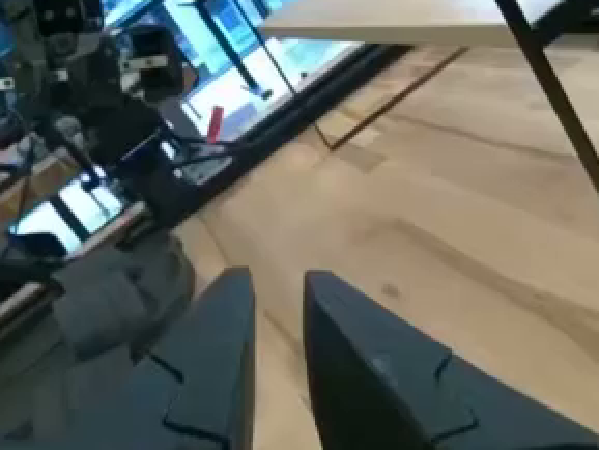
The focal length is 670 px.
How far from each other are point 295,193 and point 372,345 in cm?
57.3

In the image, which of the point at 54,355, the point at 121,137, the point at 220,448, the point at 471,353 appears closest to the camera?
the point at 220,448

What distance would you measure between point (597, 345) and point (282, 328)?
0.697 feet

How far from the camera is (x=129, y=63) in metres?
0.562

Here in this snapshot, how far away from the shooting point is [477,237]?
0.433m

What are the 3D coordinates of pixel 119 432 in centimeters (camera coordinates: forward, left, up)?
(5.8, 1.6, -1.8)

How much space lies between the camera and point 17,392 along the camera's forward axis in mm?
563

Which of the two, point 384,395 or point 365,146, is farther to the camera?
point 365,146

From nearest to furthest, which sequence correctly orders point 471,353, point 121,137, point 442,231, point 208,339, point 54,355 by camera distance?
point 208,339 < point 471,353 < point 442,231 < point 54,355 < point 121,137

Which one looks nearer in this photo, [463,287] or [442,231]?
[463,287]

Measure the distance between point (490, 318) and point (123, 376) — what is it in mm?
229

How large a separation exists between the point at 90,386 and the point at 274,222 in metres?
0.246

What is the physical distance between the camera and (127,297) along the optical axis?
1.847 ft

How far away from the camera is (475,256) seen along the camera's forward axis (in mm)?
421

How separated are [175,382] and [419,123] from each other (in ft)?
1.886

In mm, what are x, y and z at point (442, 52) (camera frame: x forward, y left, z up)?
(735, -152, 186)

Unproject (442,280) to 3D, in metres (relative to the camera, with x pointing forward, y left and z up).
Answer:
(0.418, -0.084, -0.033)

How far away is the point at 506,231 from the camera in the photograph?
1.388ft

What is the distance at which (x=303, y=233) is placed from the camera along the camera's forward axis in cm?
57.3

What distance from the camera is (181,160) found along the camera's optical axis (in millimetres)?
783

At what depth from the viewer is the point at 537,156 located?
0.470 m

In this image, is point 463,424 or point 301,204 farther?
point 301,204
